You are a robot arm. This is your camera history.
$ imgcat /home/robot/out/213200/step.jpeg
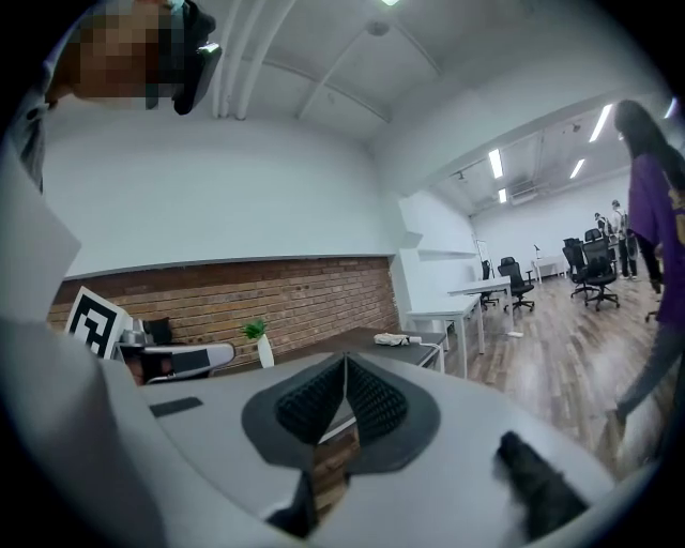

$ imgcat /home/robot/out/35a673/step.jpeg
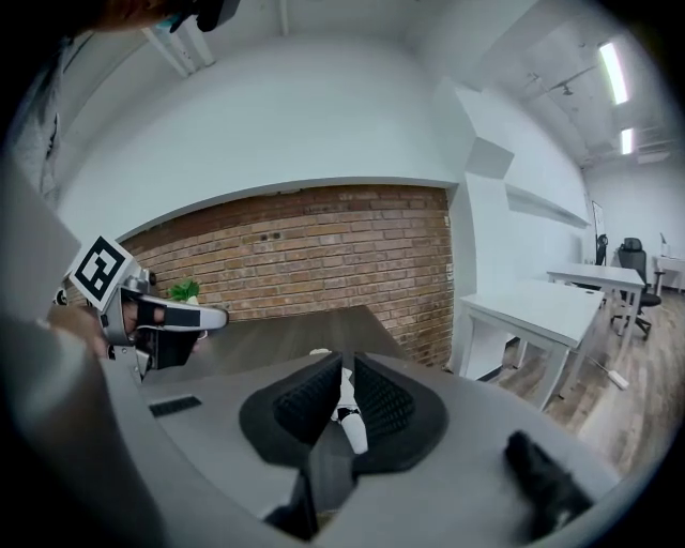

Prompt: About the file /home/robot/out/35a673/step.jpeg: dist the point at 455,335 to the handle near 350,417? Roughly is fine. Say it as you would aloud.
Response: One hundred twelve centimetres

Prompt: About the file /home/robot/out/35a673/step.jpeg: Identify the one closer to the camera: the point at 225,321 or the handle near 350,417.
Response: The point at 225,321

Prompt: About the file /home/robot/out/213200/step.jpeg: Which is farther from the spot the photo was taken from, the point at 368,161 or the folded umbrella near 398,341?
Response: The point at 368,161

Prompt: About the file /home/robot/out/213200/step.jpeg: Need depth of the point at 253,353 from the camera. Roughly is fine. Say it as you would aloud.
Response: Ninety-five centimetres

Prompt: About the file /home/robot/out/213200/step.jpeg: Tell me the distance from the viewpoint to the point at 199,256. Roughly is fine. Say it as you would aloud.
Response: Seventy-seven centimetres

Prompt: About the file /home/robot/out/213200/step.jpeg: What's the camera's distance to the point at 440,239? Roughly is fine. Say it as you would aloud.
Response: Two hundred eighty-six centimetres

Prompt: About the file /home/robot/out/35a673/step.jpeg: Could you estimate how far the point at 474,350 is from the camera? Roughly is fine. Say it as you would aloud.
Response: Eighty-seven centimetres

